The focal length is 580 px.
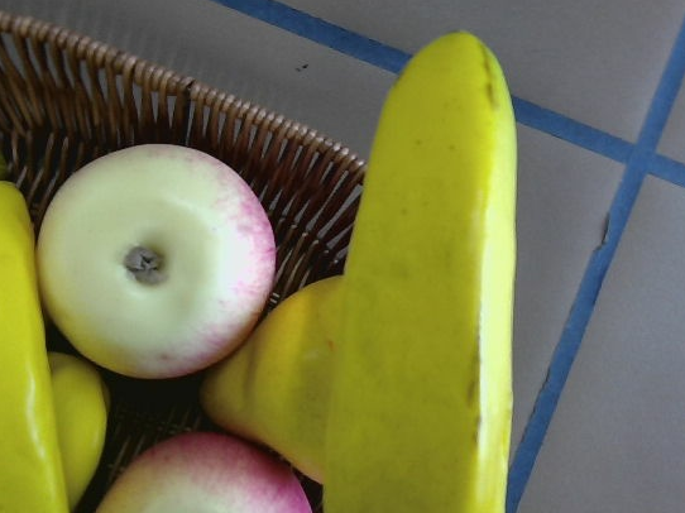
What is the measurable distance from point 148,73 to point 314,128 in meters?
0.075

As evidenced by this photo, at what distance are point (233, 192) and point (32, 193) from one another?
0.339 ft

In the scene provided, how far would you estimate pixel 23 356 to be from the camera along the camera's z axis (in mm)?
166

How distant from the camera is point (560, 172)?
0.864 feet

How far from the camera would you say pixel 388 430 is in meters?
0.114

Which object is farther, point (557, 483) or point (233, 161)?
point (557, 483)

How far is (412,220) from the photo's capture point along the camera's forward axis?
0.118m

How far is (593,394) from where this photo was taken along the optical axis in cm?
27.0

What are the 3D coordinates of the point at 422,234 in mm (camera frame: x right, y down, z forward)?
(16, -4, 116)

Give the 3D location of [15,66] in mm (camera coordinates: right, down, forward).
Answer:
(-121, -71, 220)

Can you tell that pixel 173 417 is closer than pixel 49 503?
No

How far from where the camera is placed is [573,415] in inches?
10.64

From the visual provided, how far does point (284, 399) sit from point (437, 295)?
0.090 metres

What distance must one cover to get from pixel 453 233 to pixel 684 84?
0.217m

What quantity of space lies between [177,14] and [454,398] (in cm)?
21.4

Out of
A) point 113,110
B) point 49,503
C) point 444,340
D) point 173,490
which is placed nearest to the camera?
point 444,340

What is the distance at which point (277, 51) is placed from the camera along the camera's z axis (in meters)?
0.255

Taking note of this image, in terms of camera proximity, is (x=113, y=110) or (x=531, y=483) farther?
(x=531, y=483)

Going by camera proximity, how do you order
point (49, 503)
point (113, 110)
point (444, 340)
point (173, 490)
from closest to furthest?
point (444, 340) < point (49, 503) < point (173, 490) < point (113, 110)

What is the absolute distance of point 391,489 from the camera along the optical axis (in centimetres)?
11.2

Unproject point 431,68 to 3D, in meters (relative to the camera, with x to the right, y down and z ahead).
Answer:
(0.020, -0.043, 0.133)

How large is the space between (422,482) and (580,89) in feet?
0.703

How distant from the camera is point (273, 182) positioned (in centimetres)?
23.1
